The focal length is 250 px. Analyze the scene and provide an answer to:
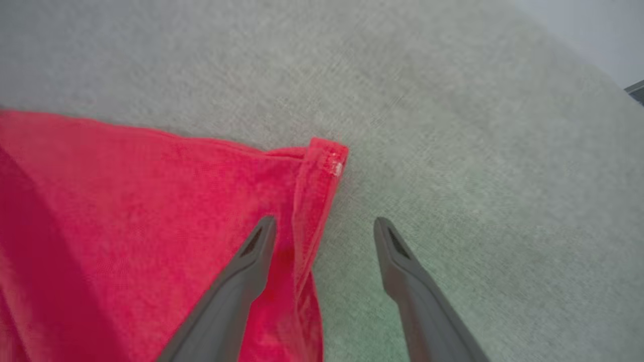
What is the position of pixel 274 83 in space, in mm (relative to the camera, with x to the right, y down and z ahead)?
(-26, -54, 141)

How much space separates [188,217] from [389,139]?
115 mm

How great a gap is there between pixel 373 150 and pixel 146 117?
0.13 meters

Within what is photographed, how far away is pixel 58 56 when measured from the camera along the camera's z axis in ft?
0.46

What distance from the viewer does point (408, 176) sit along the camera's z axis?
0.14 meters

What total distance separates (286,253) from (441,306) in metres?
0.08

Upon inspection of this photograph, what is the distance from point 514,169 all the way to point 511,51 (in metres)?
0.08

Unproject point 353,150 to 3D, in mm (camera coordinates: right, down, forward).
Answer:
(18, -16, 138)

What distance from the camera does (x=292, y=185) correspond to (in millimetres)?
129

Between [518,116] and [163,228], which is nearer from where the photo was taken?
[163,228]

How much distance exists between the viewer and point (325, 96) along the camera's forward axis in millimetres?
141

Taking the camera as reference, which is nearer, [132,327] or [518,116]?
[132,327]

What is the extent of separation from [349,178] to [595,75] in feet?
0.65

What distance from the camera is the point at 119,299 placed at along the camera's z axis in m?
0.12

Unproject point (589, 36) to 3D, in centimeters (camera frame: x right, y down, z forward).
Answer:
(20.2, -10.8, 17.3)

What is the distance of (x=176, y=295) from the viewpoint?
0.12 m

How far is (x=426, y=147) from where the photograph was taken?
0.463 ft

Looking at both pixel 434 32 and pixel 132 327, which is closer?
pixel 132 327

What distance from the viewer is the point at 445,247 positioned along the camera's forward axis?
13.4 centimetres

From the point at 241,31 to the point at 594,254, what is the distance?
0.25 meters

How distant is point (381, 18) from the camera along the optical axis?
156 mm
